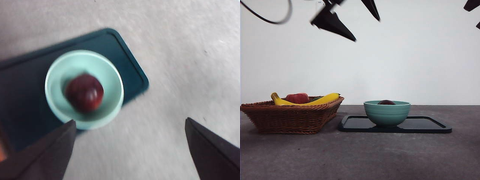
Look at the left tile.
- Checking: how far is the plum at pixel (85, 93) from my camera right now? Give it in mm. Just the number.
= 300
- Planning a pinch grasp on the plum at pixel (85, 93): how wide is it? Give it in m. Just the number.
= 0.062
